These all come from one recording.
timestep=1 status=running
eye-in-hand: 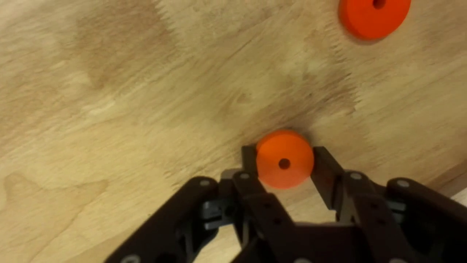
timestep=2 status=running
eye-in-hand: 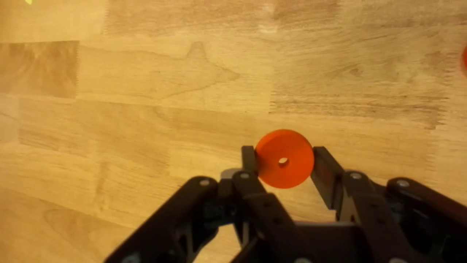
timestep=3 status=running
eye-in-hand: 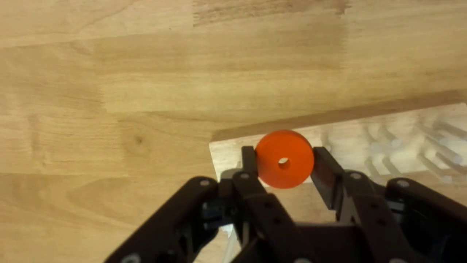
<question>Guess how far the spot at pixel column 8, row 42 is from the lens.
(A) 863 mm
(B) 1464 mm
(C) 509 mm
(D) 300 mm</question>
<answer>(D) 300 mm</answer>
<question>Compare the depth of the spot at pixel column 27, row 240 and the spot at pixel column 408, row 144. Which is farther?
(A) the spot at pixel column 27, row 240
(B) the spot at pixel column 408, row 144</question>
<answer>(A) the spot at pixel column 27, row 240</answer>
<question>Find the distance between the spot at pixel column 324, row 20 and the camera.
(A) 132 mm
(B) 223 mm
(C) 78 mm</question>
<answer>(B) 223 mm</answer>
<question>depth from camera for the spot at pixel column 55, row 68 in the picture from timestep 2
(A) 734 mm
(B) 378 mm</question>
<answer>(B) 378 mm</answer>
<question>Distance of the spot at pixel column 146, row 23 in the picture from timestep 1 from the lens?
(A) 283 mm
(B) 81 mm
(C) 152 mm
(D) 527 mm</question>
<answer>(C) 152 mm</answer>
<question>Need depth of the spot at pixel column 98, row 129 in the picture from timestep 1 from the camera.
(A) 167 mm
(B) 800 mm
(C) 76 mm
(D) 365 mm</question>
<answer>(A) 167 mm</answer>
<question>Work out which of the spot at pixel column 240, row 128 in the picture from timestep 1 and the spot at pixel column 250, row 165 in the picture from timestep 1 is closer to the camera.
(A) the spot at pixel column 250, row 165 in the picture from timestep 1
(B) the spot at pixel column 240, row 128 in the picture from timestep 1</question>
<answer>(A) the spot at pixel column 250, row 165 in the picture from timestep 1</answer>
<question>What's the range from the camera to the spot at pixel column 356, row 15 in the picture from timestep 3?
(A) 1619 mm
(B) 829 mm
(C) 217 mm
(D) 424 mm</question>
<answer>(C) 217 mm</answer>
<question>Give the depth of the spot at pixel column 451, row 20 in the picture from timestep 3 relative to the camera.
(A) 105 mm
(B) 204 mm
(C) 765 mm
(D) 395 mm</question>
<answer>(B) 204 mm</answer>
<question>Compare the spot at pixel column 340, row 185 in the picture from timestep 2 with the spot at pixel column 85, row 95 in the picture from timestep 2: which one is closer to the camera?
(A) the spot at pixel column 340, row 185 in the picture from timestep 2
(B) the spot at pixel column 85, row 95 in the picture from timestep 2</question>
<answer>(A) the spot at pixel column 340, row 185 in the picture from timestep 2</answer>
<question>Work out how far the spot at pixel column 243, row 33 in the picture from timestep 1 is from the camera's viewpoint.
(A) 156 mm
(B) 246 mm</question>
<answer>(A) 156 mm</answer>
